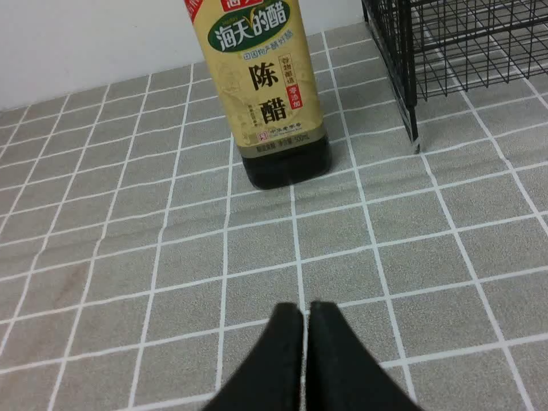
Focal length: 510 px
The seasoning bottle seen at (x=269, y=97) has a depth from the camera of 33.6 centimetres.
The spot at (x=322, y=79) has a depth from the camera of 47.8 centimetres.
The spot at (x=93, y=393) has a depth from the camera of 28.4 centimetres.
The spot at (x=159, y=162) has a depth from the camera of 43.9 centimetres.
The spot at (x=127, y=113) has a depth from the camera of 52.1 centimetres.
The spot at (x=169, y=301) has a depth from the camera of 31.9 centimetres.
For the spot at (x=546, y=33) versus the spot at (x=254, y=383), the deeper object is the spot at (x=546, y=33).
